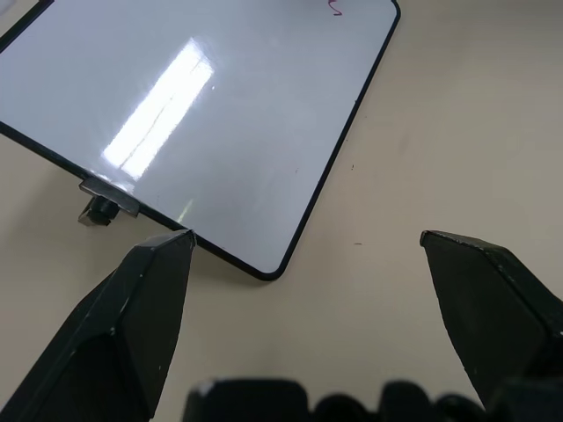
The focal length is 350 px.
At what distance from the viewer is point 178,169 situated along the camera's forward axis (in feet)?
0.664

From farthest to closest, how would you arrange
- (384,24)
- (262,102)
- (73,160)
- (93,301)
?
(384,24), (262,102), (73,160), (93,301)

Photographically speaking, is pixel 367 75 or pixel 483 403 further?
pixel 367 75

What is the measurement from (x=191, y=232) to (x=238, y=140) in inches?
5.09

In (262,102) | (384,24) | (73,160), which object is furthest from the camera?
(384,24)

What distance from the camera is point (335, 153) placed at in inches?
9.95

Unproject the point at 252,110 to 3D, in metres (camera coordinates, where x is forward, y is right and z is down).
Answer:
(0.229, -0.019, -0.067)

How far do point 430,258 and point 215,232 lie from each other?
0.441ft

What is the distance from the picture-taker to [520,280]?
0.067 m

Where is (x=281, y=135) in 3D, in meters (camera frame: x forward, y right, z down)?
(0.236, 0.000, -0.052)

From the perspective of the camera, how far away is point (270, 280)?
22.1 cm

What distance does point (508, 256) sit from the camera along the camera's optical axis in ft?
0.239

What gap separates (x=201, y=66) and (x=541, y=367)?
0.723ft

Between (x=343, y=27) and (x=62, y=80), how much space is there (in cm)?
20.8

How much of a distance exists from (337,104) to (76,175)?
181 millimetres

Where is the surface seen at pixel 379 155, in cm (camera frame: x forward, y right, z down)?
(25.1, 7.1, -4.1)

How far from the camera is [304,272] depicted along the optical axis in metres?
0.220

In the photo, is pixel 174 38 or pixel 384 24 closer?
pixel 174 38

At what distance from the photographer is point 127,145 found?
0.192 metres

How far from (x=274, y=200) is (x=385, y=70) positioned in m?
0.156

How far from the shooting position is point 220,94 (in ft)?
0.726

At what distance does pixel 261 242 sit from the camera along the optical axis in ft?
0.714

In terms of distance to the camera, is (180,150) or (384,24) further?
(384,24)
